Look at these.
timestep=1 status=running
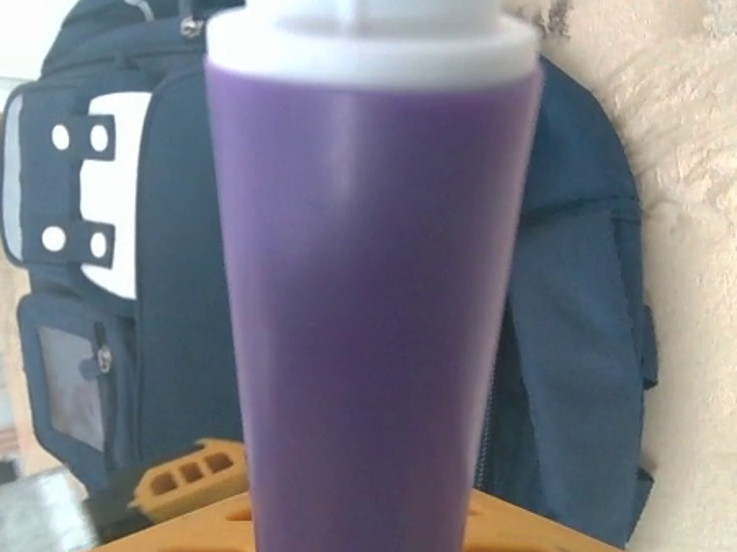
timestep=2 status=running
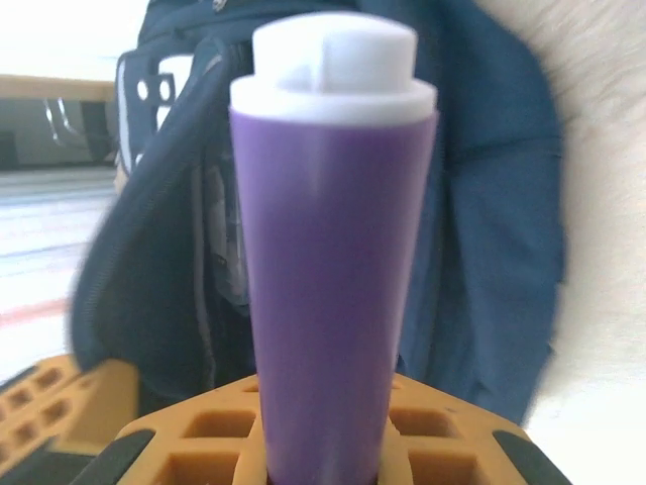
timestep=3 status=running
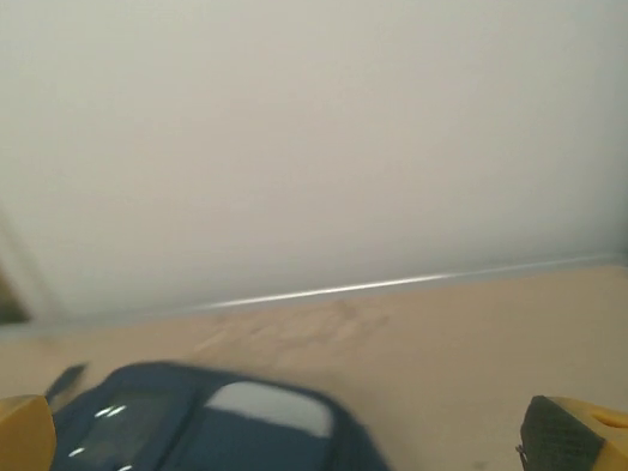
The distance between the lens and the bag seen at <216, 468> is 35.8 cm.
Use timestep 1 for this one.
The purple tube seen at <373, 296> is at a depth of 4.0 cm.
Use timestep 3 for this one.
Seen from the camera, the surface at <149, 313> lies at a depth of 68.6 cm.
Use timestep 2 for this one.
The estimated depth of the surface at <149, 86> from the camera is 28.7 cm.
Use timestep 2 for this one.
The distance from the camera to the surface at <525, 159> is 16.5 cm.
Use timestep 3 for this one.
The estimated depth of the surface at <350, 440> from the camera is 37.5 cm.
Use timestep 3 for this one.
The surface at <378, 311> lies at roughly 59.8 cm from the camera.
